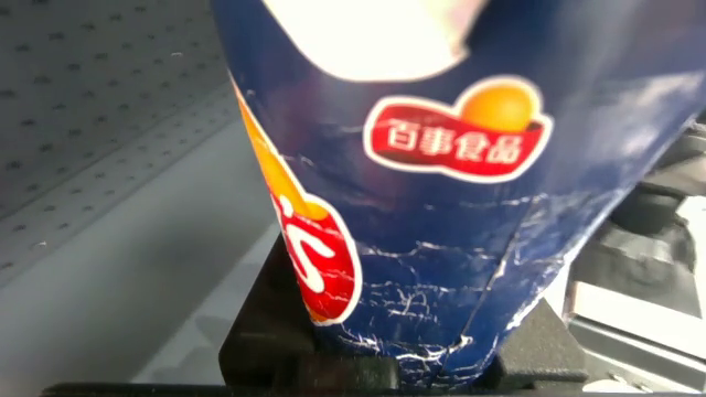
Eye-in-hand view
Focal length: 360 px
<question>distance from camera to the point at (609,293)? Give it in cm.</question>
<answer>It's about 45.2 centimeters away.</answer>
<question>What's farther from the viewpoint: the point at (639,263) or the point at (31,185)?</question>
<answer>The point at (639,263) lies farther out.</answer>
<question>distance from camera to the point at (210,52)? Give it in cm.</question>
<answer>42.1 centimeters or so.</answer>
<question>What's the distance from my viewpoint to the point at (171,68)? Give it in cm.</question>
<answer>37.9 centimeters.</answer>
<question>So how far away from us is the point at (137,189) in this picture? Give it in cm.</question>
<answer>38.7 centimeters or so.</answer>
